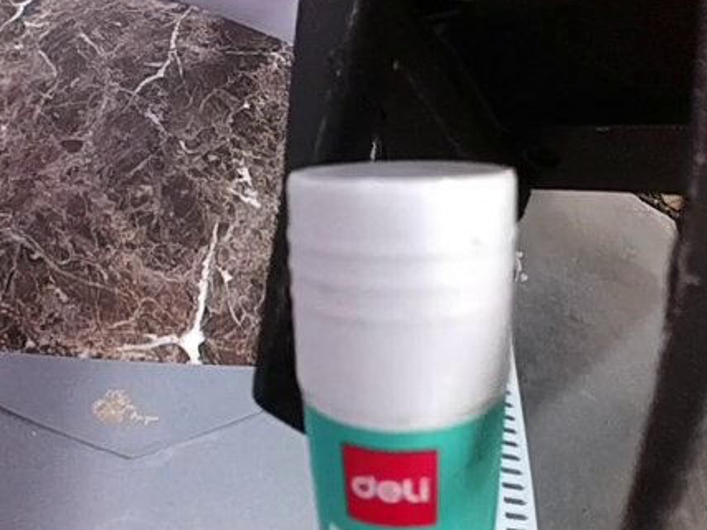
Prompt: For this image, determine the depth of the spot at pixel (572, 393). I need it in millimetres.
Response: 433

Prompt: For this image, determine the depth of the spot at pixel (43, 322). I need it in millimetres.
Response: 282

Prompt: For this image, determine the depth of the spot at pixel (202, 484). I need it in millimetres.
Response: 265

Prompt: For this image, determine the depth of the spot at pixel (243, 81). I need it in millimetres.
Response: 515

Prompt: For this image, determine the depth of the spot at pixel (208, 185). I need it in millimetres.
Response: 407

Prompt: For this image, determine the depth of the spot at pixel (522, 240). I need it in millimetres.
Response: 549

